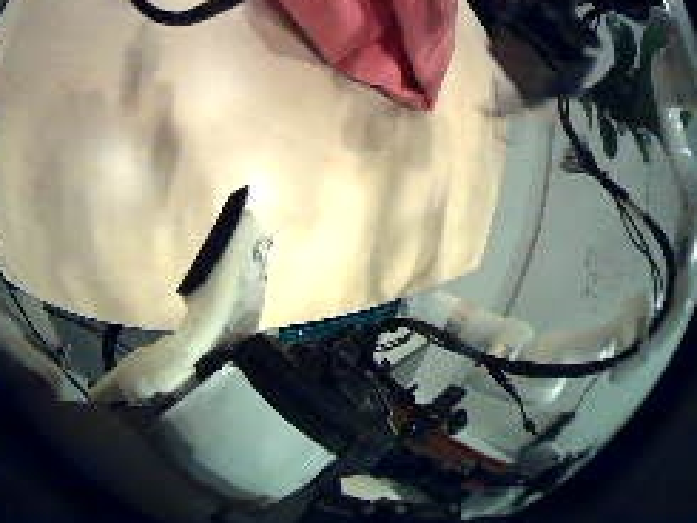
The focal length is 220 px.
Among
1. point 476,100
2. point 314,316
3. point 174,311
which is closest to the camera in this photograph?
point 174,311

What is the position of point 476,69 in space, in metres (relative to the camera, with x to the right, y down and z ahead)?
(0.350, -0.431, 0.345)

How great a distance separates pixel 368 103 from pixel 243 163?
0.174 metres

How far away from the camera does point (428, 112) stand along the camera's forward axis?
0.292m

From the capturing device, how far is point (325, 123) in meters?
0.200

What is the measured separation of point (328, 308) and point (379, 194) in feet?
0.610

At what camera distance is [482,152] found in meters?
0.483

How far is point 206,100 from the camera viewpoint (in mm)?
123

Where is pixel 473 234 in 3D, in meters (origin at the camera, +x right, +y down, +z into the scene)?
(0.381, -0.054, 0.624)

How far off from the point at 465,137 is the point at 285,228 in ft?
1.442

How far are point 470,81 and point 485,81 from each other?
0.387 feet

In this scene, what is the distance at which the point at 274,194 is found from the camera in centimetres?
20.8

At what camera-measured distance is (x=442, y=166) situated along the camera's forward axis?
0.376 metres

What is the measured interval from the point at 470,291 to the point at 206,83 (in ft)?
4.752

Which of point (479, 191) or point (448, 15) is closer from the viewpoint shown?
point (448, 15)

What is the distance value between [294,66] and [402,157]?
0.683 ft

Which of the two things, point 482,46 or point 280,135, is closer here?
point 280,135

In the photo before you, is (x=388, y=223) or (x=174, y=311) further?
(x=388, y=223)

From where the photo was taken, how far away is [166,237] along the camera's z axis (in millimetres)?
165

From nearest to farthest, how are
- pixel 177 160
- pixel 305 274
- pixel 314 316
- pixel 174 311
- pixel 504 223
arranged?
pixel 177 160, pixel 174 311, pixel 305 274, pixel 314 316, pixel 504 223

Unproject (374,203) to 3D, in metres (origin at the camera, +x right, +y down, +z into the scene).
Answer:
(0.037, -0.080, 0.301)

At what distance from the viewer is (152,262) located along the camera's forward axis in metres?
0.167

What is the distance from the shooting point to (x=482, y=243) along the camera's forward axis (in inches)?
28.43
